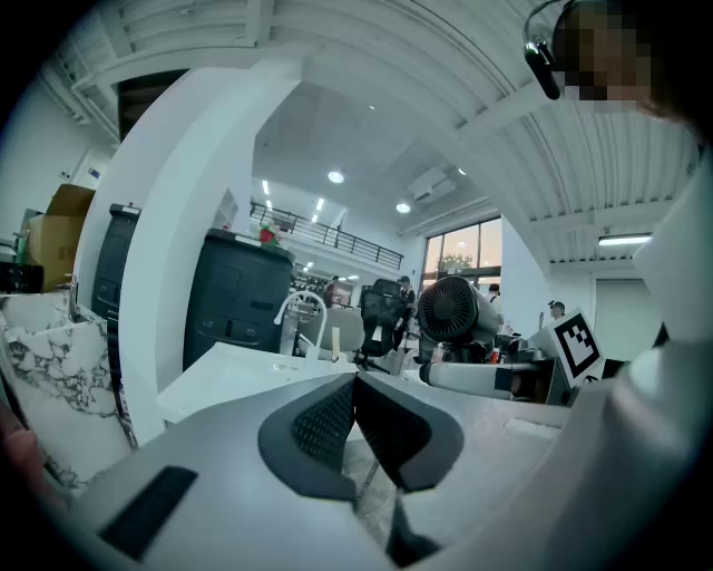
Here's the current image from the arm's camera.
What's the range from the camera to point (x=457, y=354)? approx. 0.17 meters
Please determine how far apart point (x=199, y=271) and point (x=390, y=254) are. approx. 6.94 meters
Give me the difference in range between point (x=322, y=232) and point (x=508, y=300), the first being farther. approx. 3.03 meters
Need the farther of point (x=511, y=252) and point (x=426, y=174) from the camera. point (x=426, y=174)
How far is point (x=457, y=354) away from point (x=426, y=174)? approx. 5.71 meters
